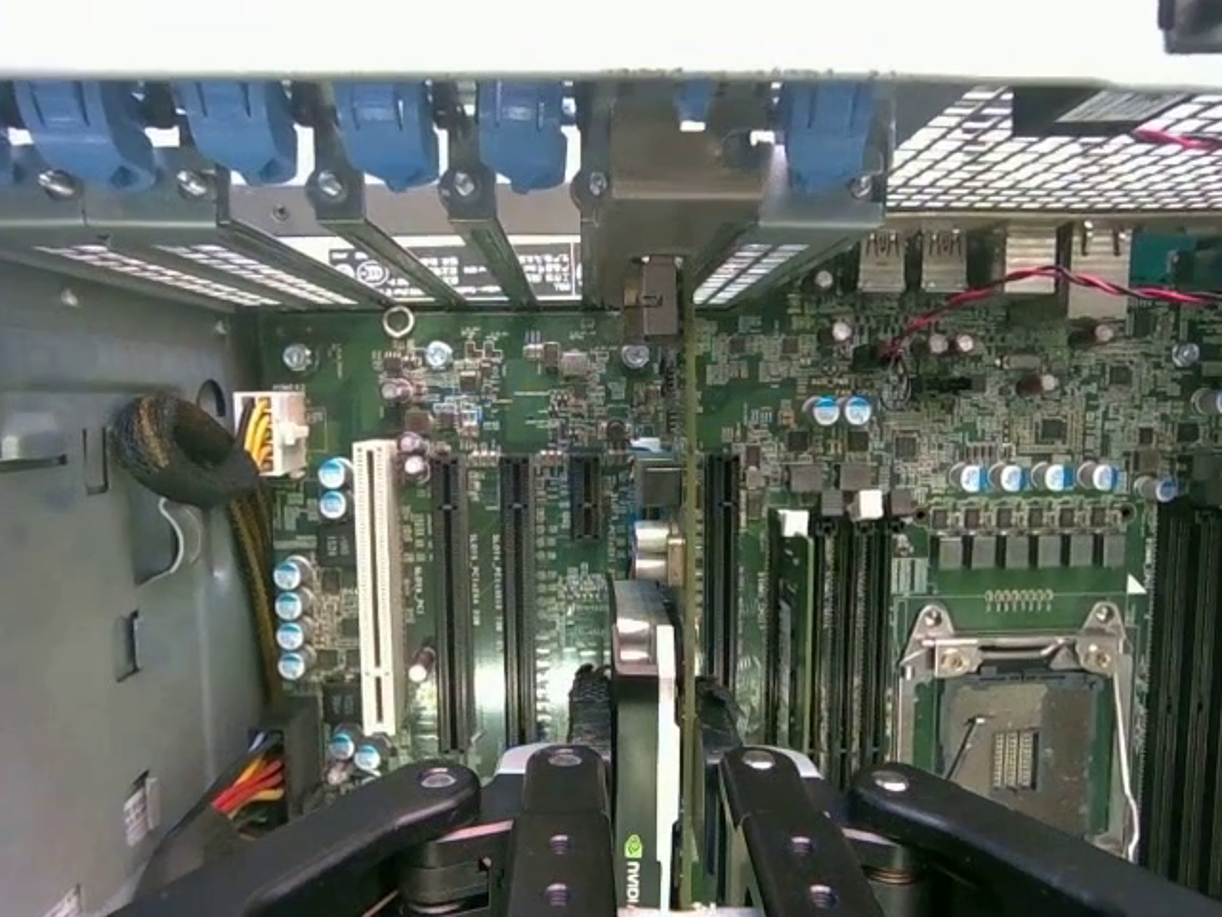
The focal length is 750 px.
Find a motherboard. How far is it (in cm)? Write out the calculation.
Position in the image: (923, 539)
Edges: (274, 502), (1154, 575)
Size in pixels = √((1154 − 274)² + (575 − 502)²) = 883 px
True size ≈ 27.4 cm
Depth = focal length × true size / size in pixels = 750 × 27.4 / 883 = 23.3 cm
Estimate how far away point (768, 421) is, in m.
0.23
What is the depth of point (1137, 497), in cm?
23.3
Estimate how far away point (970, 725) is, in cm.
23.6
